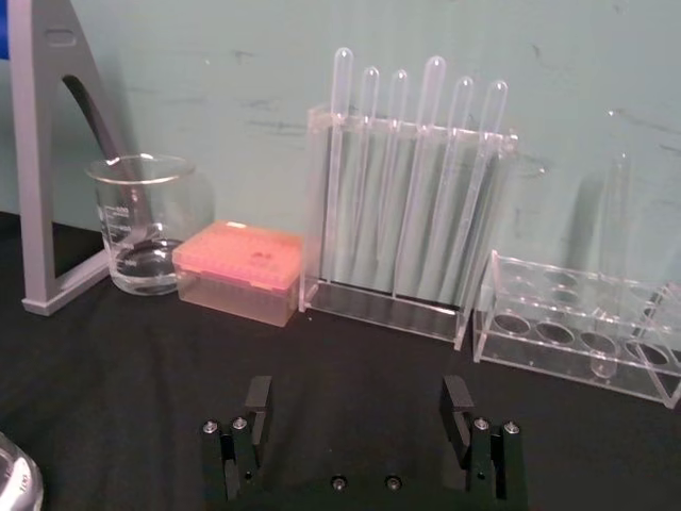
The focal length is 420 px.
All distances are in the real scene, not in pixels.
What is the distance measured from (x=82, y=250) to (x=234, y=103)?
246 mm

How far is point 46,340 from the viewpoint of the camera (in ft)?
1.11

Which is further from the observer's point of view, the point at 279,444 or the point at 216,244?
the point at 216,244

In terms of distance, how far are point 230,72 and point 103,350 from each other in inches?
10.55

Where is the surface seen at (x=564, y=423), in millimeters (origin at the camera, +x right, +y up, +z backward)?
(166, -123, -304)

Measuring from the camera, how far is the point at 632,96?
313mm

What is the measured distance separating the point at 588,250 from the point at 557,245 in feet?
0.09

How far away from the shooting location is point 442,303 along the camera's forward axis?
0.43 metres

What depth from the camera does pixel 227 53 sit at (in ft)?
1.25

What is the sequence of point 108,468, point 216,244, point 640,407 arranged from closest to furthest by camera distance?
point 108,468 → point 640,407 → point 216,244

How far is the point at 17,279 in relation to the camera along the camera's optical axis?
40.9cm

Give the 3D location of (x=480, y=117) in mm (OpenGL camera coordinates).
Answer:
(117, 114, -343)

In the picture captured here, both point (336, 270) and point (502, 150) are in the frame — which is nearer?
point (502, 150)

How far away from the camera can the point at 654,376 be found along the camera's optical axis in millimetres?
340

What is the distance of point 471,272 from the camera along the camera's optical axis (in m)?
0.40

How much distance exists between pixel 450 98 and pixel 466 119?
0.02 metres

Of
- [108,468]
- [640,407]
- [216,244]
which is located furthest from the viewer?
[216,244]

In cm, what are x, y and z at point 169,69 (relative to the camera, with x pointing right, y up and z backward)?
(-16.3, 18.1, -40.4)

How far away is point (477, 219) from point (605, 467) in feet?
0.69

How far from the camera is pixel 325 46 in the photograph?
1.168 ft

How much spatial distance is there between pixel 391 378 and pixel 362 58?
0.27 m

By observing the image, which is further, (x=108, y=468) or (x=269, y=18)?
(x=269, y=18)

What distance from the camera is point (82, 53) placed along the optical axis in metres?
0.35
